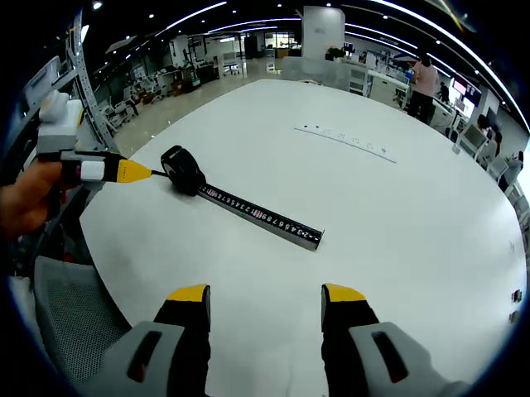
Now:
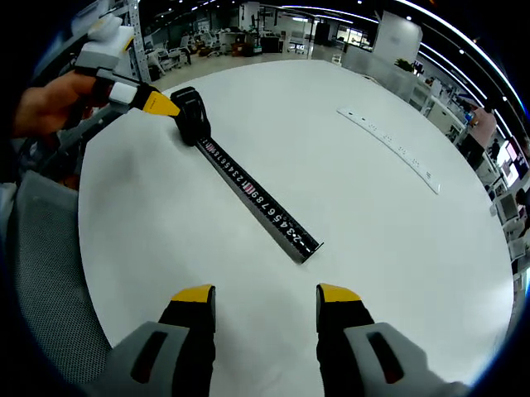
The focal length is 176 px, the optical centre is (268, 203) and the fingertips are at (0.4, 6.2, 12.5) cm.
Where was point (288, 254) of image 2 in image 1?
[304, 247]
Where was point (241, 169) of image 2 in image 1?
[245, 202]
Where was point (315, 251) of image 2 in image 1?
[321, 237]
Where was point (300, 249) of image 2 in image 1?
[311, 240]
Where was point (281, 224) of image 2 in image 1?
[291, 229]
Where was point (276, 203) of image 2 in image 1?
[281, 217]
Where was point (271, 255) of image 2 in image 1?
[288, 252]
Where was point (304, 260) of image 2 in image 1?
[316, 246]
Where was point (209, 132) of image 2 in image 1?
[204, 180]
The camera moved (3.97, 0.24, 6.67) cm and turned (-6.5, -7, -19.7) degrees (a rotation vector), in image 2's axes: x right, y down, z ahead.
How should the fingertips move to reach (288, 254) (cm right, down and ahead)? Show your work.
In image 1: (304, 247)
Lens distortion: small
Without the rotation = (304, 247) rotated by (6.5, 7, 19.7) degrees = (312, 241)
Shift in x = 312 - 288 = 24 px
Pixels from centre = 312 - 268 = 44 px
Depth = (focal length · move right - pixels from centre · move ahead) / shift = (176 · 3.97 - 44 · 6.67) / 24 = (698.72 - 293.48) / 24 = 405.24 / 24 = 16.9 cm
Right of the camera = (x - centre x) · depth / focal length = (288 - 268) · 16.9 / 176 = 1.9 cm
Down from the camera = (y - centre y) · depth / focal length = (254 - 203) · 16.9 / 176 = 4.9 cm
Offset = (right, down, depth) - fingertips = (1.9, 4.9, 16.9) - (0.4, 6.2, 12.5) = (1.5, -1.3, 4.4) cm
Between the fingers? no
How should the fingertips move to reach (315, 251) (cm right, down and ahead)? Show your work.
In image 1: (321, 237)
Lens distortion: small
Without the rotation = (321, 237) rotated by (6.5, 7, 19.7) degrees = (332, 238)
Shift in x = 332 - 315 = 17 px
Pixels from centre = 332 - 268 = 64 px
Depth = (focal length · move right - pixels from centre · move ahead) / shift = (176 · 3.97 - 64 · 6.67) / 17 = (698.72 - 426.88) / 17 = 271.84 / 17 = 16.0 cm
Right of the camera ≈ 4.5 cm
Down from the camera ≈ 4.5 cm
Offset = (right, down, depth) - fingertips = (4.5, 4.5, 16.0) - (0.4, 6.2, 12.5) = (4.1, -1.7, 3.5) cm
Between the fingers? no
